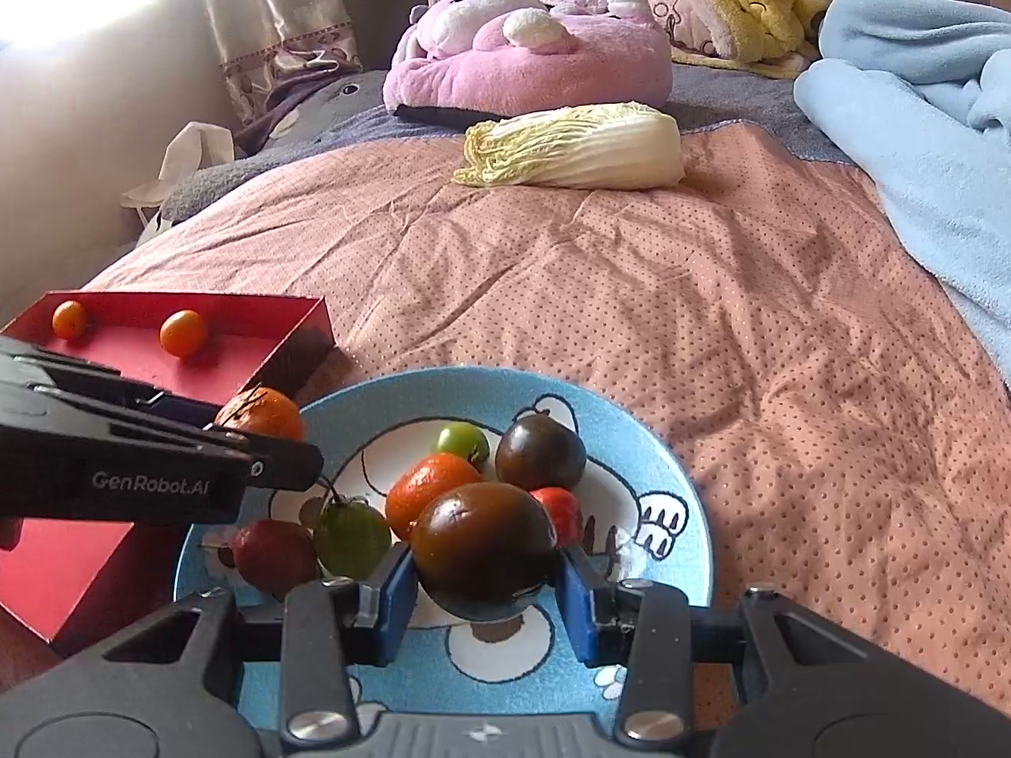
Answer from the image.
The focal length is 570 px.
sensor-to-plate at (642, 508) distance: 9 inches
farther item, the dark brown-green tomato at (481, 542) vs the green tomato at (460, 439): the green tomato
measured distance the dark brown-green tomato at (481, 542) to the plate at (642, 508): 5 inches
